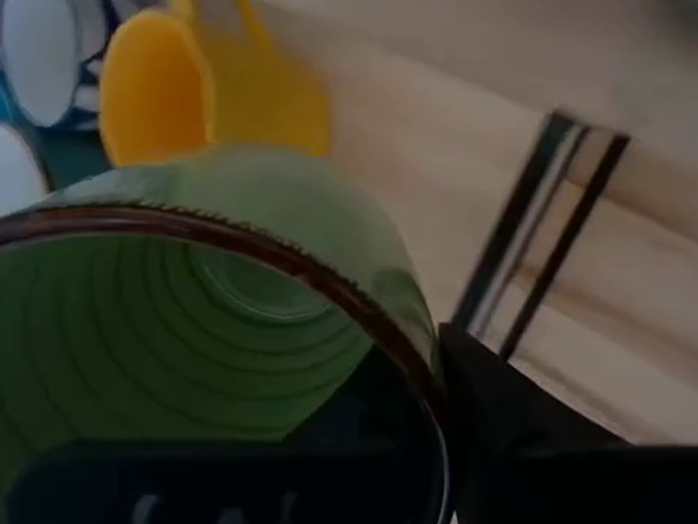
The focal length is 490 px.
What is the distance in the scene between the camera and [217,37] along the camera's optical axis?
23.0cm

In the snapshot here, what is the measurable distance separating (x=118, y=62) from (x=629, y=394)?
1.300 ft

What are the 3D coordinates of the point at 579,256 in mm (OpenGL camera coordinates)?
(174, 4, -357)

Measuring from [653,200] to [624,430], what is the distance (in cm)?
17.5

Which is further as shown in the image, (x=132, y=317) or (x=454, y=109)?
(x=454, y=109)

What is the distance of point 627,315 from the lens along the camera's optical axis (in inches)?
13.50

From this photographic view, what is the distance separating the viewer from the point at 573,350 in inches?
14.56

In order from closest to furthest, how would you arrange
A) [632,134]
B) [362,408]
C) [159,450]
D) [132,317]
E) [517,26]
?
[159,450]
[362,408]
[132,317]
[632,134]
[517,26]

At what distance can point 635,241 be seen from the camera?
0.33m

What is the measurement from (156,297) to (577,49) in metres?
0.33

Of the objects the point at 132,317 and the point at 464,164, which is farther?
the point at 464,164

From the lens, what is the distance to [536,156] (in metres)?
0.20

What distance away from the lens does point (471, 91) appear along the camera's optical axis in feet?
0.79

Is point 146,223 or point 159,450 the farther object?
point 146,223

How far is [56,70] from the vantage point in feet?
0.87

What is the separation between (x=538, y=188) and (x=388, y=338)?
0.15 metres

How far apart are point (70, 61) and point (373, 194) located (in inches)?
6.62

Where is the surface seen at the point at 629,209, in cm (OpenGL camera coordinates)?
(19.8, 3.7, -33.2)

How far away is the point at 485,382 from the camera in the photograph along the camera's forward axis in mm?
74

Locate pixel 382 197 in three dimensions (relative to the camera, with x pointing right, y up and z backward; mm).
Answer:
(19, 37, -280)

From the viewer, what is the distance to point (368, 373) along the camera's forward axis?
0.08m

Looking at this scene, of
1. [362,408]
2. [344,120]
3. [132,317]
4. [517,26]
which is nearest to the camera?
[362,408]

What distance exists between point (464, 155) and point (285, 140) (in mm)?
96
